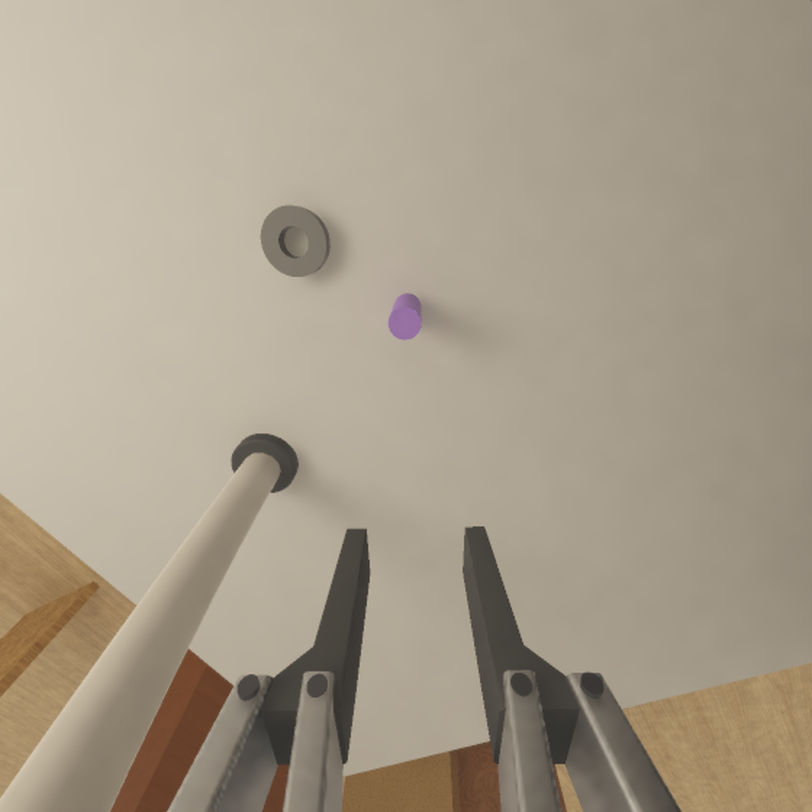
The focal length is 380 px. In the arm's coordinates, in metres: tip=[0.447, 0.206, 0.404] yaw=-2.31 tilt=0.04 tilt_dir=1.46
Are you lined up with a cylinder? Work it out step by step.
Cylinder: at (405, 316)
Spot straight below the gripper: (419, 325)
Error right in the image ≈ -0.014 m
Error up in the image ≈ 0.028 m
Image right, in the arm's axes = (cos(yaw), sin(yaw)) = (cos(-2.31), sin(-2.31)) = (-0.674, -0.739)
Image up, in the arm's axes = (-sin(yaw), cos(yaw)) = (0.739, -0.674)
Move = error right × image right + error up × image up = -0.014 × (-0.674, -0.739) + 0.028 × (0.739, -0.674) = (0.030, -0.009) m
Target = tip + move = (0.447, 0.206) + (0.030, -0.009) = (0.477, 0.197) m
Length of the move = √(0.030² + (-0.009)²) = 0.031 m
Lined up (within 0.02 m)? 0.031 ≥ 0.02, so no
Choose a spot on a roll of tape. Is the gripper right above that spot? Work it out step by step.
Roll of tape: at (277, 245)
Spot straight below the gripper: (419, 325)
Error right in the image ≈ -0.151 m
Error up in the image ≈ 0.093 m
Image right, in the arm's axes = (cos(yaw), sin(yaw)) = (cos(-2.31), sin(-2.31)) = (-0.674, -0.739)
Image up, in the arm's axes = (-sin(yaw), cos(yaw)) = (0.739, -0.674)
Move = error right × image right + error up × image up = -0.151 × (-0.674, -0.739) + 0.093 × (0.739, -0.674) = (0.171, 0.049) m
Target = tip + move = (0.447, 0.206) + (0.171, 0.049) = (0.618, 0.255) m
Length of the move = √(0.171² + 0.049²) = 0.178 m
Lined up (within 0.02 m)? 0.178 ≥ 0.02, so no
